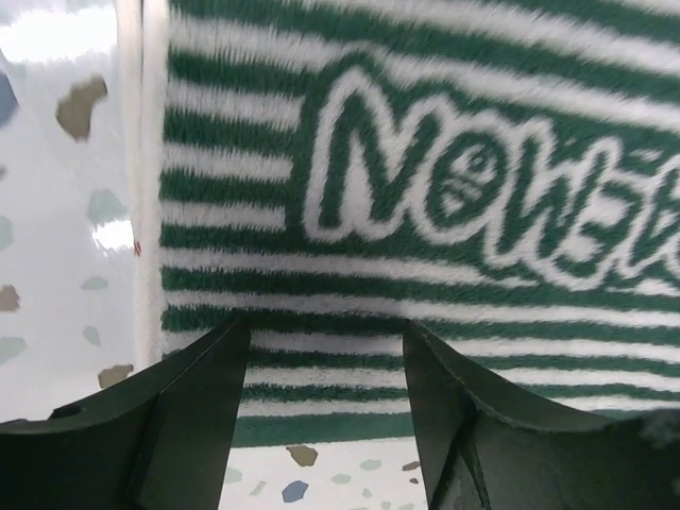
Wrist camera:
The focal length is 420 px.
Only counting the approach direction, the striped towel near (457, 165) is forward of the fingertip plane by 3.4 centimetres.
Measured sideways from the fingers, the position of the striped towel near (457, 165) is 4.5 centimetres to the right.
